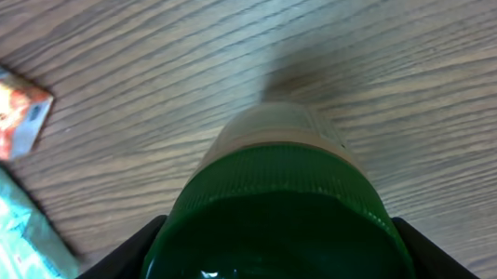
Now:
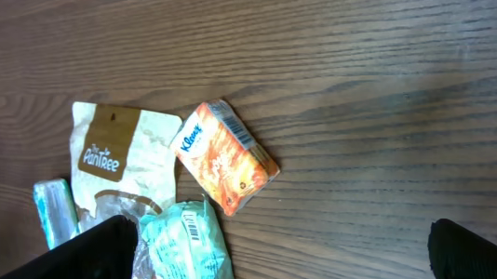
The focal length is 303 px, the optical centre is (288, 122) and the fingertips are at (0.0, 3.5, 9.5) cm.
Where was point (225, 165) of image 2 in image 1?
out of view
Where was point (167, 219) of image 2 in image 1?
out of view
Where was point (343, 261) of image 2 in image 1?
[146, 163]
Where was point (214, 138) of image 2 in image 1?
out of view
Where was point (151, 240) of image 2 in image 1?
out of view
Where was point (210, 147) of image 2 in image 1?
out of view
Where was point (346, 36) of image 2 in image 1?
out of view
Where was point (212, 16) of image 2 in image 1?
out of view
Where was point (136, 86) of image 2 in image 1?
out of view
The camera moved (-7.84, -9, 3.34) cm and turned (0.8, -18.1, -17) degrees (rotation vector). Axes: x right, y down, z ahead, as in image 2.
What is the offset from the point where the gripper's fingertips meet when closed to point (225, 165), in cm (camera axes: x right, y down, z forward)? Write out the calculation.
In image 1: out of view, so can't triangulate
Depth by eye ≈ 21.6 cm
Right of the camera = (x - centre x) · depth / focal length = (225 - 288) · 21.6 / 303 = -4.5 cm
Down from the camera = (y - centre y) · depth / focal length = (165 - 122) · 21.6 / 303 = 3.1 cm
From the fingertips = (right, down, depth) - fingertips = (-4.5, 3.1, 21.6) - (0.0, 3.5, 9.5) = (-4.5, -0.4, 12.1) cm
Is that point where the fingertips would close? no
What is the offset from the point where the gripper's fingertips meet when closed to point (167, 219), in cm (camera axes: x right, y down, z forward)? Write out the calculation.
In image 1: out of view, so can't triangulate
Depth by eye ≈ 26.2 cm
Right of the camera ≈ -10.6 cm
Down from the camera ≈ 8.5 cm
From the fingertips = (right, down, depth) - fingertips = (-10.6, 8.5, 26.2) - (0.0, 3.5, 9.5) = (-10.6, 5.0, 16.7) cm
Is that point where the fingertips would close? no
